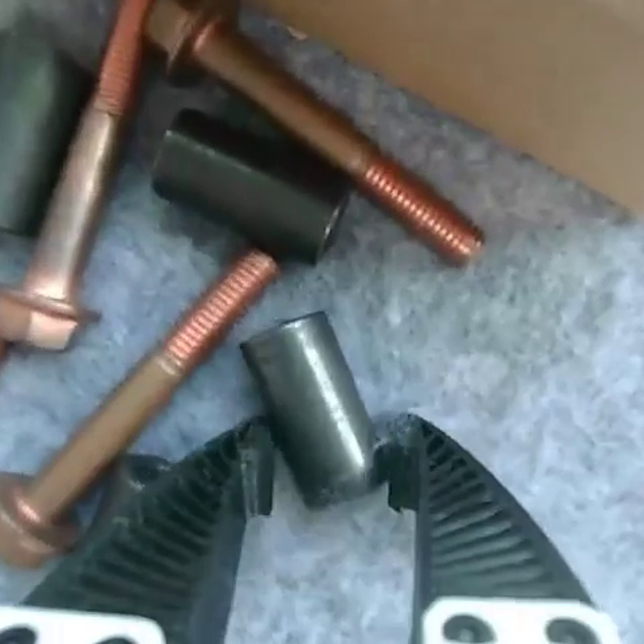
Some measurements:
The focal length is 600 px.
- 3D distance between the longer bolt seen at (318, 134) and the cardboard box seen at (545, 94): 40 mm.
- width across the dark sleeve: 17 mm.
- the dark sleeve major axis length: 34 mm.
